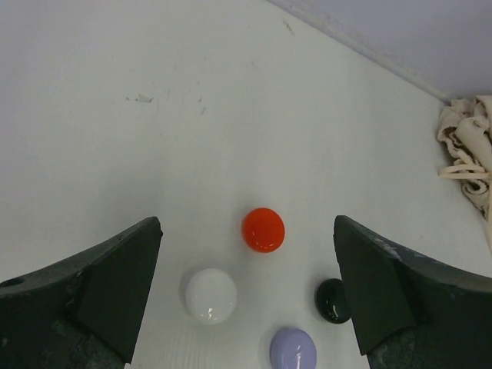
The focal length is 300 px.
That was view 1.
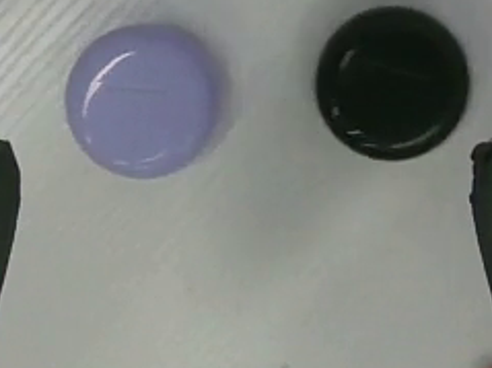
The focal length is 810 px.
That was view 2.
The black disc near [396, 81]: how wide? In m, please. 0.047
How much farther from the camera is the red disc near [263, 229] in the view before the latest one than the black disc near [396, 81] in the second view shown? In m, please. 0.073
